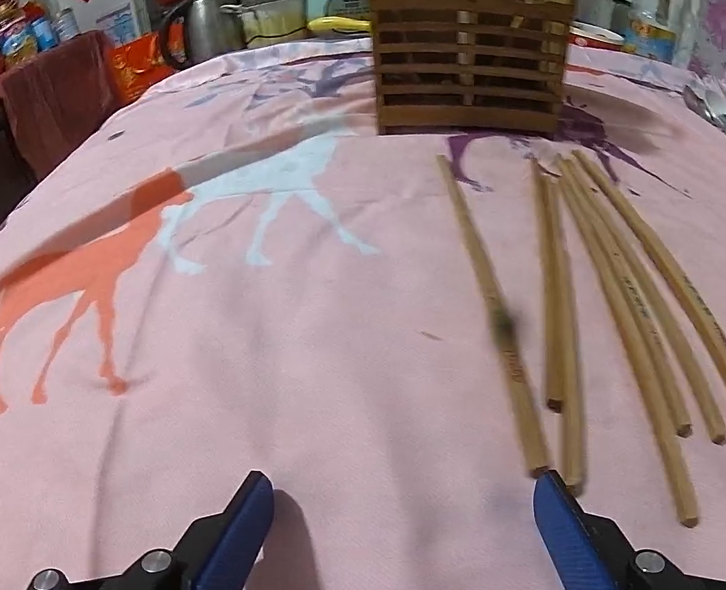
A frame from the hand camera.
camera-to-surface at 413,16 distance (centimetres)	24.7
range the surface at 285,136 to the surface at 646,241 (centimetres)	25.7
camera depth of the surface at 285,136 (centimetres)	30.5
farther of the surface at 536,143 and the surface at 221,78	surface at 221,78
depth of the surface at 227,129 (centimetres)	34.7
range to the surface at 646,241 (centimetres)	19.3
